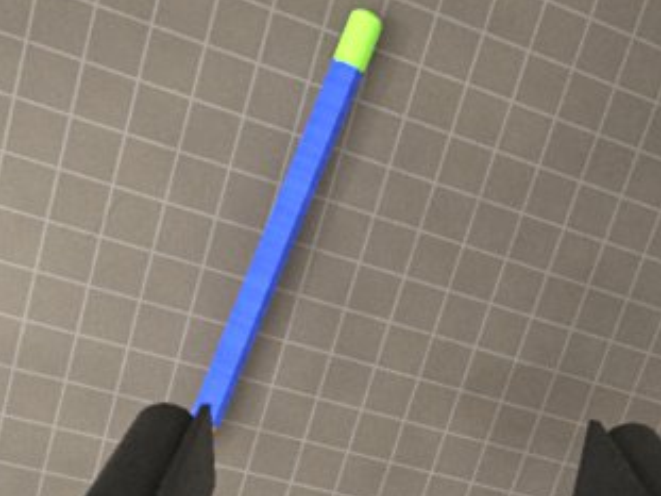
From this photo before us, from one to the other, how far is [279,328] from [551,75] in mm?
109

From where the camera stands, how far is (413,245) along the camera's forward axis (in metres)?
0.19

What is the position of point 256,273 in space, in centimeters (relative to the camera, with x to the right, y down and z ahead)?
(-2.0, 0.8, 18.1)

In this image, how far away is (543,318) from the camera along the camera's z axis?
0.652 feet

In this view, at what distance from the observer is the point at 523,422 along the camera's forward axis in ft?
0.66

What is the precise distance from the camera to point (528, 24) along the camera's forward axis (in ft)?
0.64

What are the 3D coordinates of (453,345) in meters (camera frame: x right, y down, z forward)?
(0.039, 0.031, 0.196)

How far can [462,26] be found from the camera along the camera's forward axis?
0.19m

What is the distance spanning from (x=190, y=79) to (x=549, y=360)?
0.447 feet

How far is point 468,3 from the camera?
192 mm

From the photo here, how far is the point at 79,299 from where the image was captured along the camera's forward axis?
185 mm

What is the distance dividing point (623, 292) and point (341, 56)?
0.11 metres

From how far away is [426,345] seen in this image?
195 millimetres
